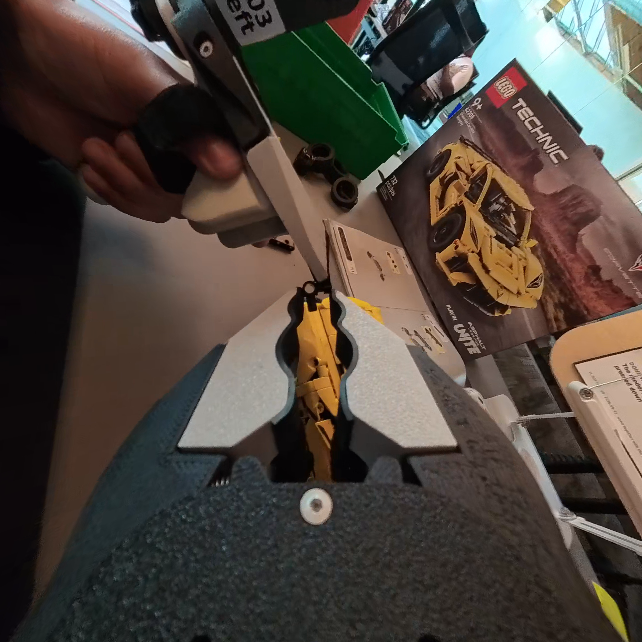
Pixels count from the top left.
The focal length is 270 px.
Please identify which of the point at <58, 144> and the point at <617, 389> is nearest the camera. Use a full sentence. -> Of the point at <58, 144> and the point at <617, 389>, nearest the camera position is the point at <58, 144>.
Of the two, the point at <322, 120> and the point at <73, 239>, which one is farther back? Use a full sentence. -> Ranking the point at <322, 120> and the point at <73, 239> by depth, the farther comes out as the point at <322, 120>.
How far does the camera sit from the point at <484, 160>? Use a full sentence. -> The range from the camera to the point at <484, 160> is 422mm.
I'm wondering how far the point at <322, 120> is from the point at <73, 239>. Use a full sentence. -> The direct distance between the point at <73, 239> and the point at <322, 120> works out to 401mm.
